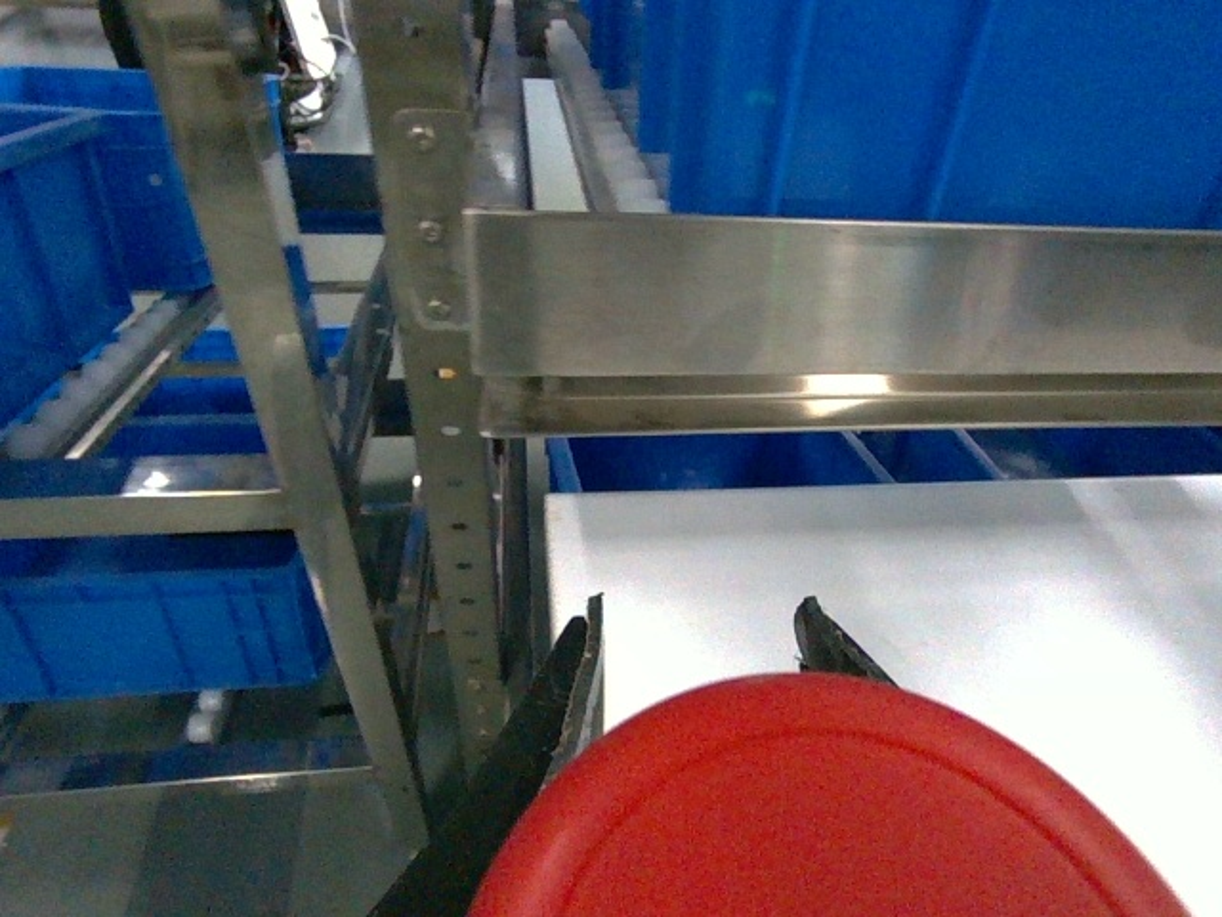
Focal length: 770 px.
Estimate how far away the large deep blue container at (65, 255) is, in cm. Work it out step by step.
Real size ≈ 18.7 cm
Endpoints: (65, 117), (65, 369)
Apparent size = 369 - 117 = 252 px
Distance = focal length · real size / apparent size = 770 · 18.7 / 252 = 57.1 cm
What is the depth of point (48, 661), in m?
0.721
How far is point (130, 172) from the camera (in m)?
0.665
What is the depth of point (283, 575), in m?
0.680
